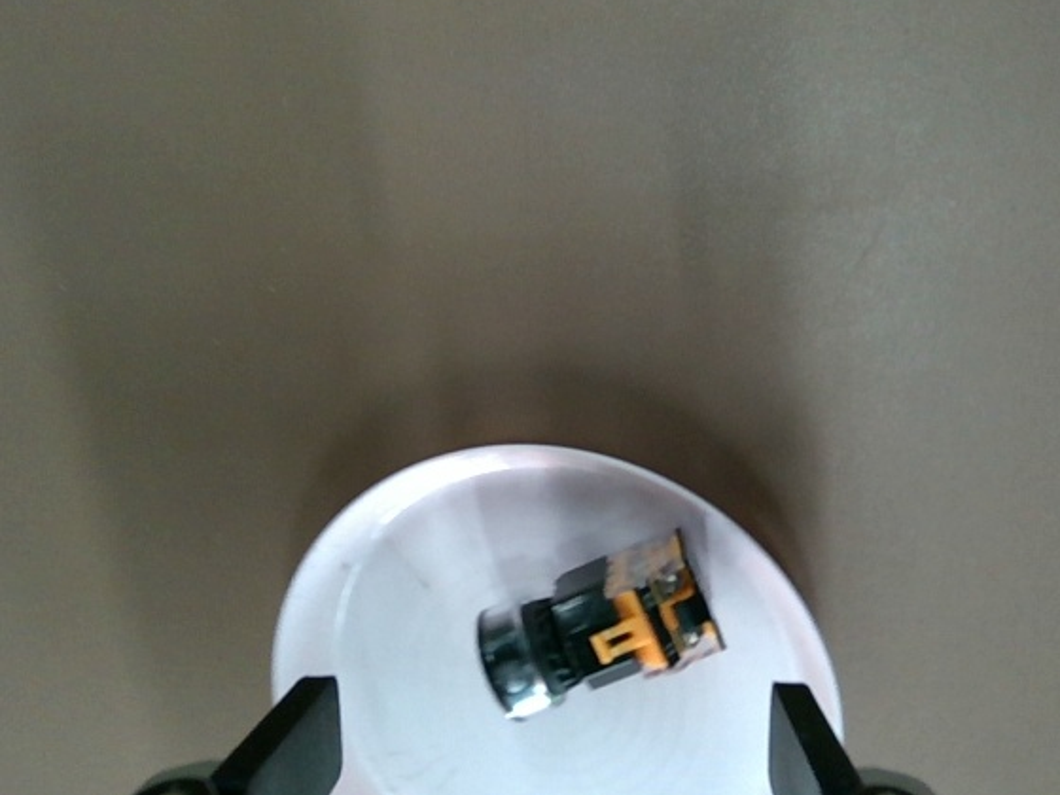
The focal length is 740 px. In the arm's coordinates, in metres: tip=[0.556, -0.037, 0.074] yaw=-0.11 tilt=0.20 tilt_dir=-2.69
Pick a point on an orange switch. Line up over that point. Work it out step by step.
Orange switch: at (604, 640)
Spot straight below the gripper: (595, 612)
Error right in the image ~ 0.003 m
Error up in the image ~ -0.007 m
Image right, in the arm's axes = (cos(yaw), sin(yaw)) = (cos(-0.11), sin(-0.11)) = (0.994, -0.110)
Image up, in the arm's axes = (-sin(yaw), cos(yaw)) = (0.110, 0.994)
Move = error right * image right + error up * image up = 0.003 * (0.994, -0.110) + (-0.007) * (0.110, 0.994) = (0.002, -0.007) m
Goal = tip + move = (0.556, -0.037) + (0.002, -0.007) = (0.558, -0.044) m
Length of the move = sqrt(0.002**2 + (-0.007)**2) = 0.007 m
Lined up to begin with (within 0.02 m)? 0.007 < 0.02, so yes
